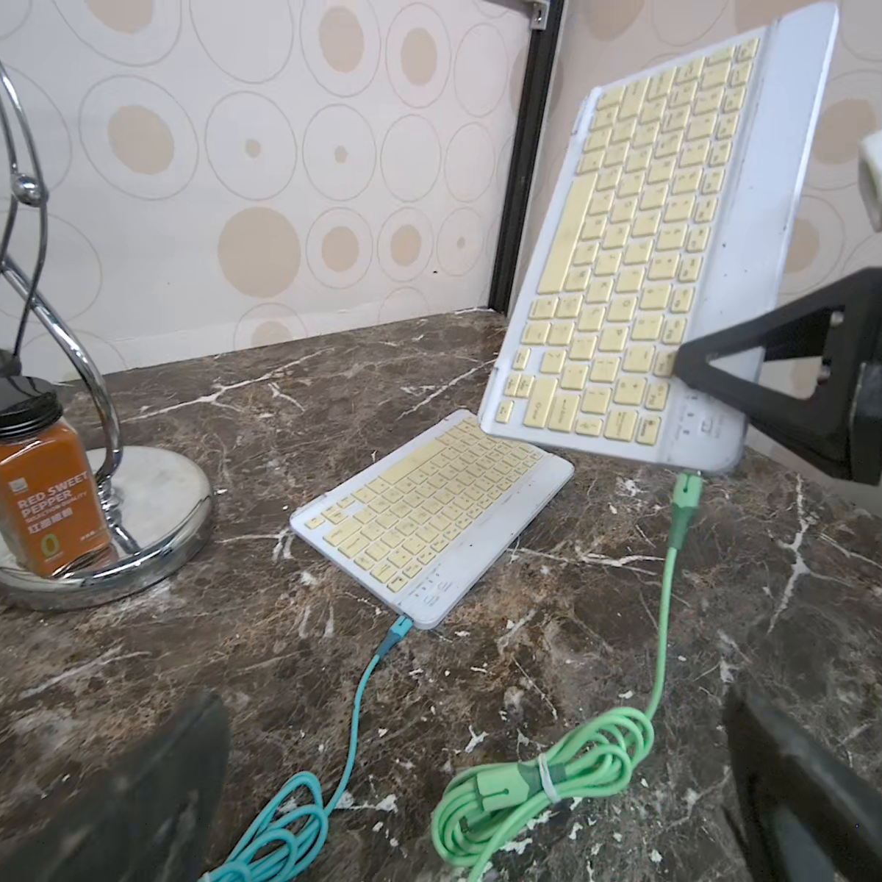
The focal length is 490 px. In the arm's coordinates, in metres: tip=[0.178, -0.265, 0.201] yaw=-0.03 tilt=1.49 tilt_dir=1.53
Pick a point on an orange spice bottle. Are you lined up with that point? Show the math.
Orange spice bottle: at (22, 445)
Going straight down, the gripper lands: below the image
Offset right in the image ≈ -0.231 m
Offset up in the image ≈ 0.168 m
Image right, in the arm's axes = (cos(yaw), sin(yaw)) = (cos(-0.03), sin(-0.03)) = (1.000, -0.030)
Image up, in the arm's axes = (-sin(yaw), cos(yaw)) = (0.030, 1.000)
Move = offset right × image right + offset up × image up = -0.231 × (1.000, -0.030) + 0.168 × (0.030, 1.000) = (-0.226, 0.175) m
Goal = tip + move = (0.178, -0.265) + (-0.226, 0.175) = (-0.048, -0.090) m
Length of the move = √((-0.226)² + 0.175²) = 0.286 m
Lined up (within 0.02 m)? 0.286 ≥ 0.02, so no
